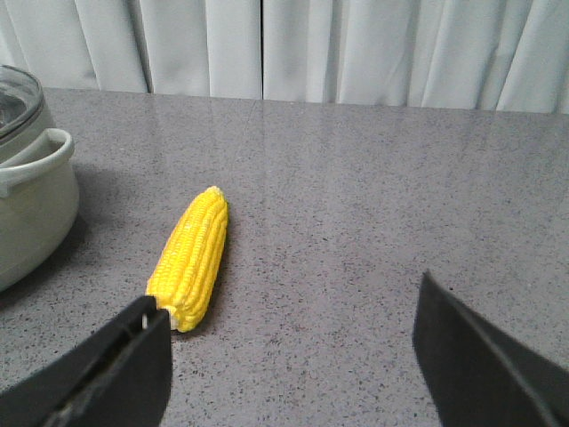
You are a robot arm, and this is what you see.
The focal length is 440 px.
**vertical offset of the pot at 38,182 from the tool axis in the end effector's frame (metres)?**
down 0.038 m

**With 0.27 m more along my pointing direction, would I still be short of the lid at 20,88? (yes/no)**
yes

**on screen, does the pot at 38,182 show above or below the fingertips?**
above

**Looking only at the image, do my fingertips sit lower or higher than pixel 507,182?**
lower

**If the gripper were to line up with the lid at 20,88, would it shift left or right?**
left

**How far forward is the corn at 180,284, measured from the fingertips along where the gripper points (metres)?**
about 0.191 m

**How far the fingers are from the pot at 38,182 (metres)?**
about 0.313 m

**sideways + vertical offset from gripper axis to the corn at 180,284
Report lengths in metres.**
left 0.081 m, down 0.103 m

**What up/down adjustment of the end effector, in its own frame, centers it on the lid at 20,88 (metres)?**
up 0.025 m

